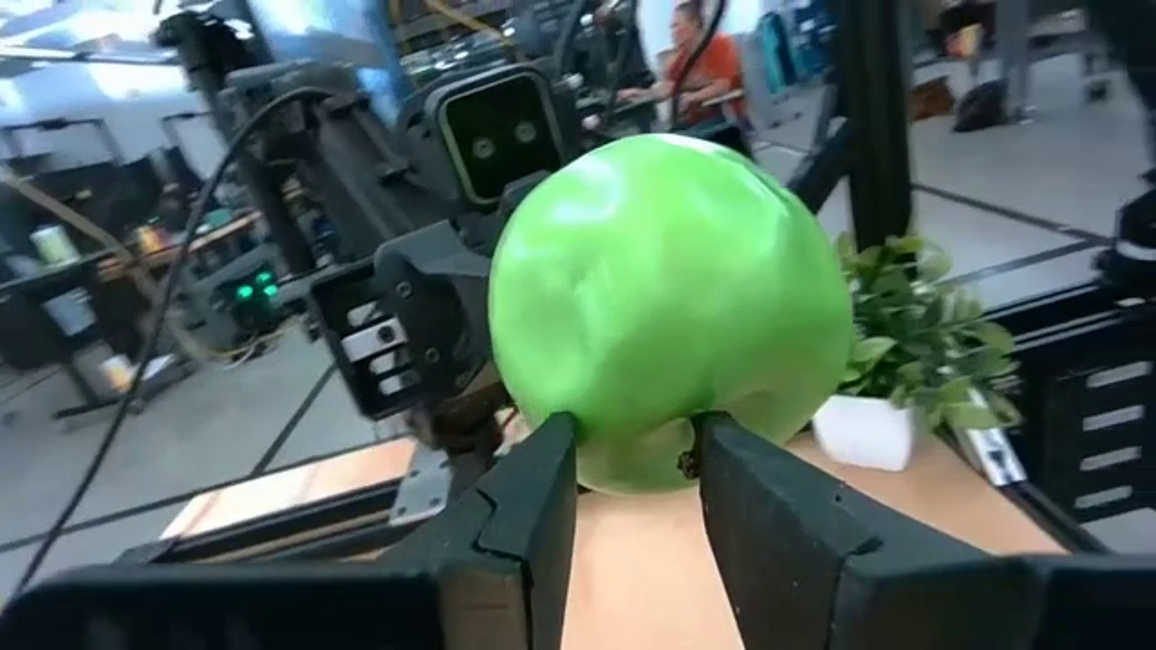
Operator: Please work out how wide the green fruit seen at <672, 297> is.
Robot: roughly 66 mm
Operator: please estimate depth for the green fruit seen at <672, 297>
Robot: Maybe 96 mm.
